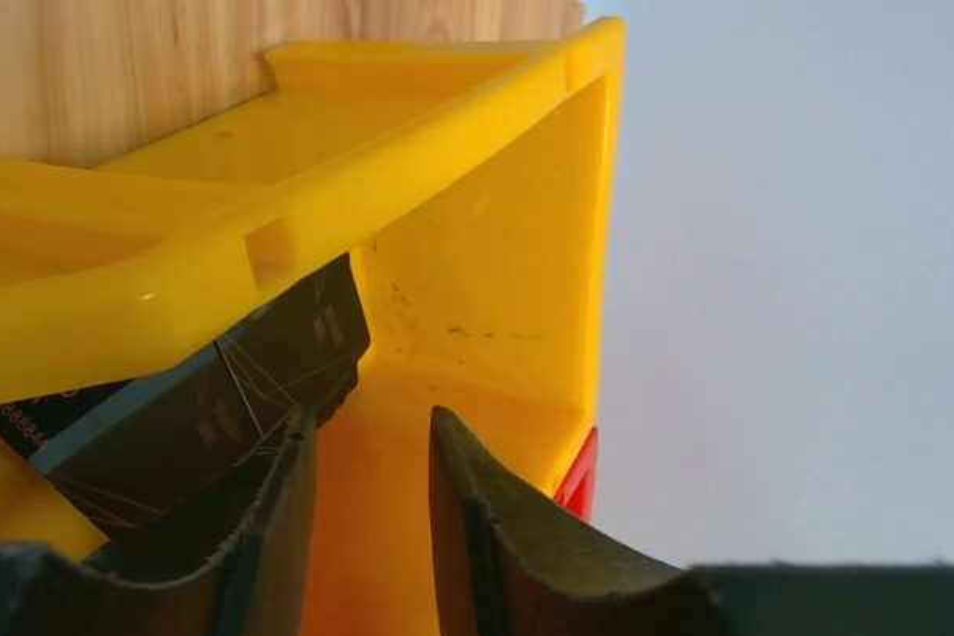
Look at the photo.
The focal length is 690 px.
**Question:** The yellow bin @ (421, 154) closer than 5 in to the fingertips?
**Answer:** yes

